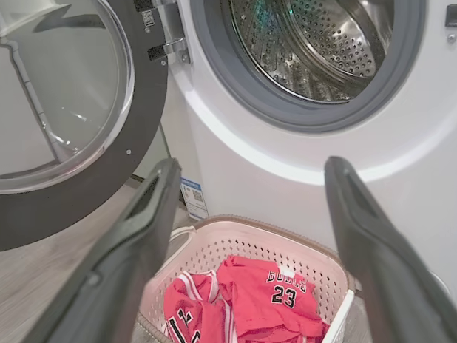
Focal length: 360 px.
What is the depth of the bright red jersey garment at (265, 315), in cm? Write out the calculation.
True size ≈ 12.4 cm
Edges: (234, 324), (316, 302)
Apparent size = √((316 − 234)² + (324 − 302)²) = 85 px
Distance = focal length × true size / apparent size = 360 × 12.4 / 85 = 52.5 cm
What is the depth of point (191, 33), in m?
0.593
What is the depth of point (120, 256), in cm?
7.3
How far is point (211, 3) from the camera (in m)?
0.566
